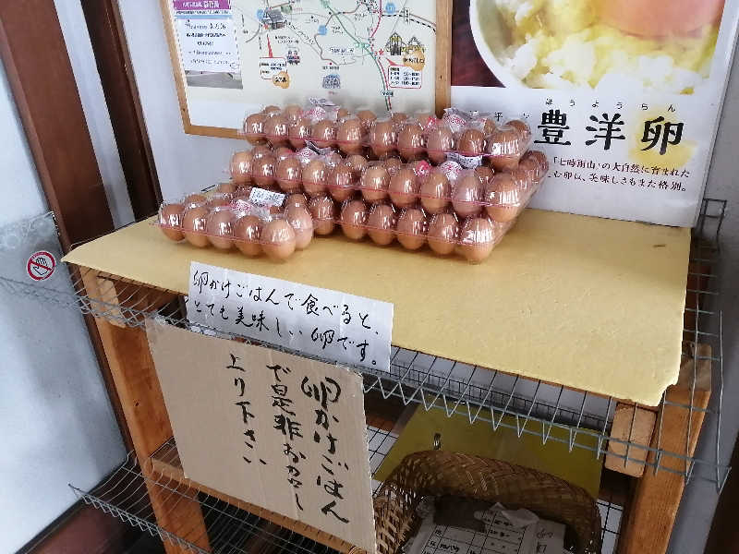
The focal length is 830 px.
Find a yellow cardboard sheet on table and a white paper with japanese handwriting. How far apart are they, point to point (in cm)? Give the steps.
Yellow cardboard sheet on table: pixel (494, 302), depth ≈ 104.3 cm
White paper with japanese handwriting: pixel (292, 315), depth ≈ 104.0 cm
Offset in the image plane ≈ 25.5 cm
Depth offset = 104.3 − 104.0 = 0.3 cm
Straight-line distance = √(offset in the image plane² + depth offset²) = √(25.5² + 0.3²) = 25.5 cm
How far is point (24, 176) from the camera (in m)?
1.475
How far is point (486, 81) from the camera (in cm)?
127.0
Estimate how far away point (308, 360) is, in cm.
101.9
